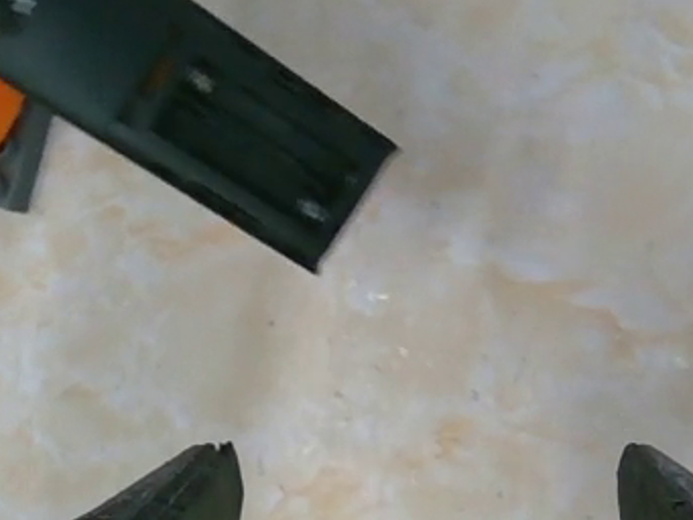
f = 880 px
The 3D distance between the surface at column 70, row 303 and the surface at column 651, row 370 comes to 8.8 inches.
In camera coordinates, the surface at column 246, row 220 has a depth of 8.8 inches.
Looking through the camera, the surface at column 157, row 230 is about 13.1 inches away.
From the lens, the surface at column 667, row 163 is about 9.5 inches away.
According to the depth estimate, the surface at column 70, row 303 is 13.9 inches from the camera.
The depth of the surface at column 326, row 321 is 11.6 inches.
